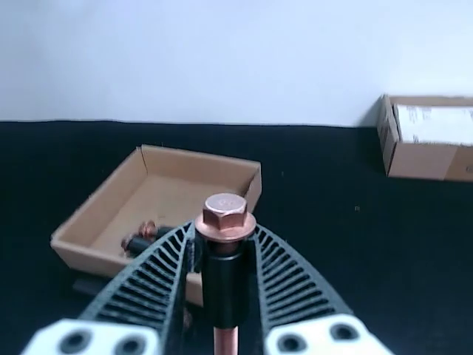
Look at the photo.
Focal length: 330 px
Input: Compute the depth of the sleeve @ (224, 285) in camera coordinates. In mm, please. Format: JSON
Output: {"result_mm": 125}
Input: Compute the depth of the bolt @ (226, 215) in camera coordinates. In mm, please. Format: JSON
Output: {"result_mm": 119}
